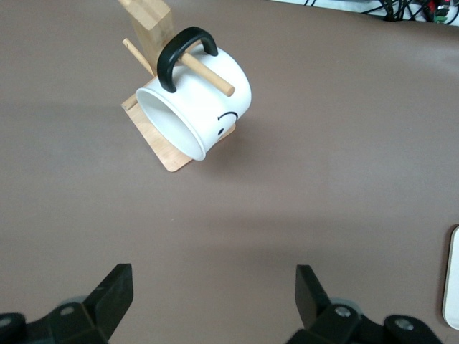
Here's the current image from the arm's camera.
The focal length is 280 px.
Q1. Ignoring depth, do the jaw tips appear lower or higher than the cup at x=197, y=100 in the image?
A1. In the image, the jaw tips appear lower than the cup at x=197, y=100.

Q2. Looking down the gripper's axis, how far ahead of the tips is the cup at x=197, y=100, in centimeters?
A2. The cup at x=197, y=100: 10.3 cm.

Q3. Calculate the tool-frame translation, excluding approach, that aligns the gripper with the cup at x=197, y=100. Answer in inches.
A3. The gripper should go 0.8 in to the left and 4.8 in up.

